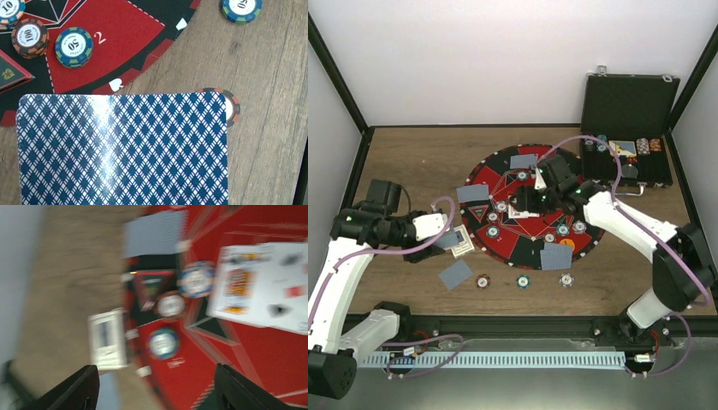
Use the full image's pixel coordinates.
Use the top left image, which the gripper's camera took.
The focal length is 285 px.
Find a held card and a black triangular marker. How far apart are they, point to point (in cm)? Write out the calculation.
Held card: at (123, 190), depth ≈ 7.9 cm
Black triangular marker: at (4, 72), depth ≈ 30.8 cm
Difference across the image ≈ 15.0 cm
Depth difference = 30.8 - 7.9 = 22.9 cm
Straight-line distance = √(difference across the image² + depth difference²) = √(15.0² + 22.9²) = 27.4 cm
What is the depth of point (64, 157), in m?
0.078
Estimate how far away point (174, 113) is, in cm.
8.1
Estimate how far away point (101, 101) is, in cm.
8.0
